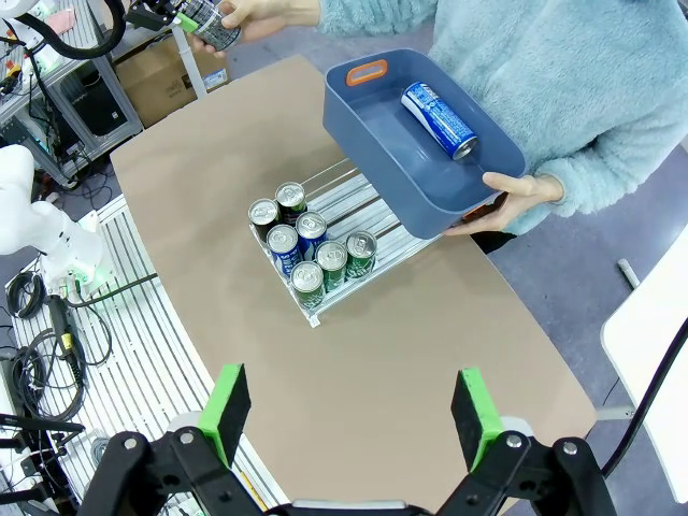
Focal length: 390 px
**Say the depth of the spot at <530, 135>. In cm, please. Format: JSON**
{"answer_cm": 57}

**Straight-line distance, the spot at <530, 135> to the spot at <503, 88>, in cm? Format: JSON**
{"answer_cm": 9}

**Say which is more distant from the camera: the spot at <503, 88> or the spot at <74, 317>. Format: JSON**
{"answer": "spot at <74, 317>"}

